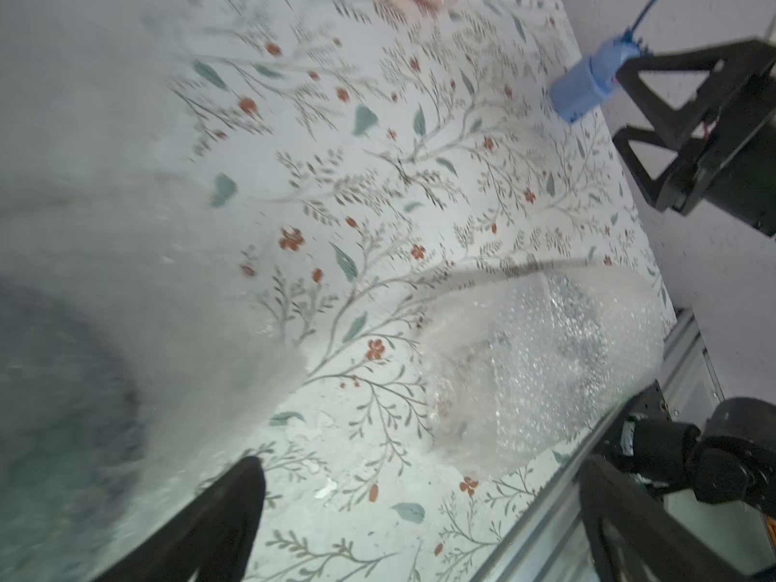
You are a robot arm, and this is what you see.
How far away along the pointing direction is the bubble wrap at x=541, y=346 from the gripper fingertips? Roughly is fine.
approx. 22 centimetres
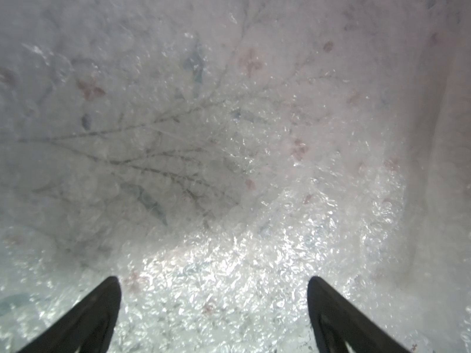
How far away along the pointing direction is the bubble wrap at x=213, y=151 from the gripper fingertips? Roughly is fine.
approx. 5 centimetres
